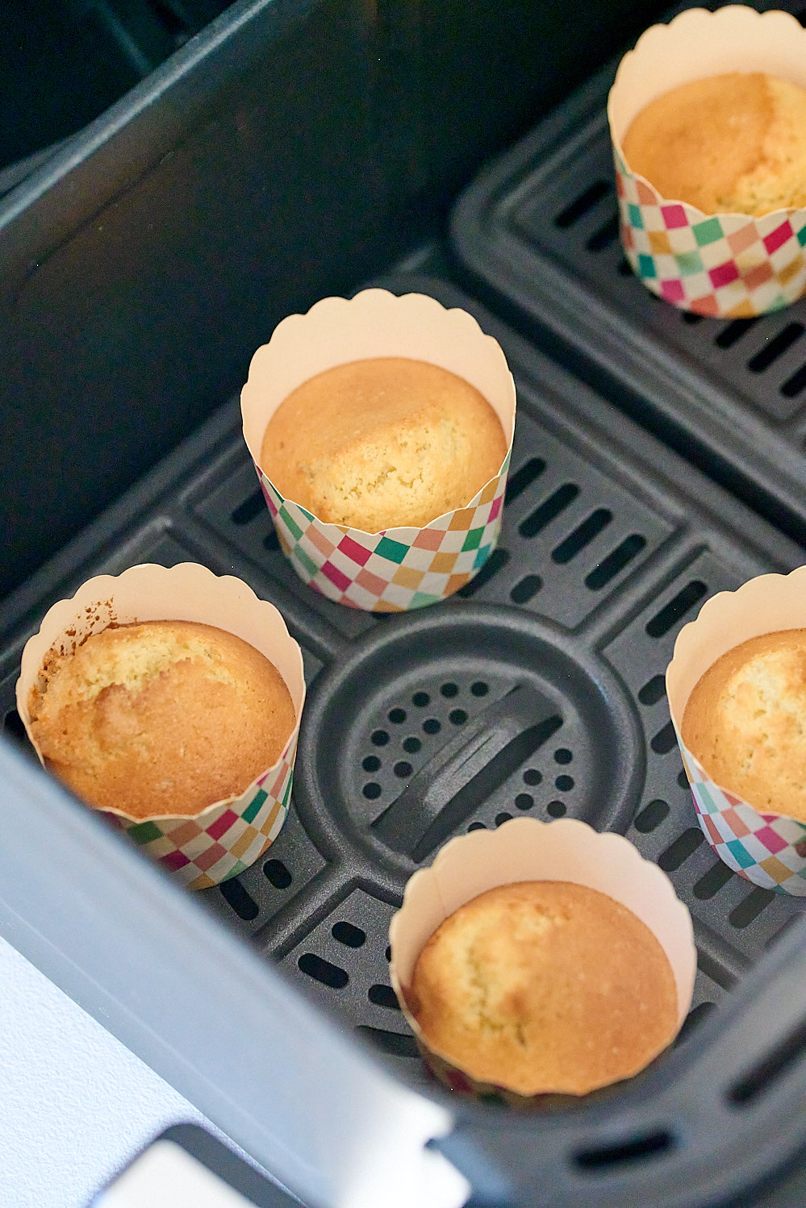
Input: So how far away from us is the circular vent in basket center in this picture?
Output: 498mm
Input: Work out how far the surface at x=148, y=414 is from the camera's viewpoint.
Output: 508mm
Input: I'd like the distance from the camera to the colorful diamond pattern liner at x=390, y=551.
Output: 478mm
Input: So is the cupcake in paper cup at x=169, y=712 further from the camera than 960mm, would you say?
Output: No
Input: Can you tell how far the baked muffin at x=160, y=718 is from the camera?
Output: 460mm
Input: What's the distance to the paper baking cup at x=208, y=606 from the camera position?
Output: 482mm
